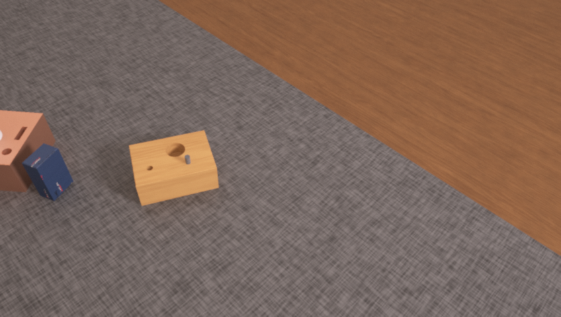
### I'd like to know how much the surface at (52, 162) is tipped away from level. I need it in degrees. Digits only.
90

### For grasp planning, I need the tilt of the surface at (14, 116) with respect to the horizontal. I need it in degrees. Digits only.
0

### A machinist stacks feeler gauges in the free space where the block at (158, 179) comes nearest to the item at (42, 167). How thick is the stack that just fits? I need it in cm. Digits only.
6.7

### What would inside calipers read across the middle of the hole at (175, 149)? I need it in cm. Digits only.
2.1

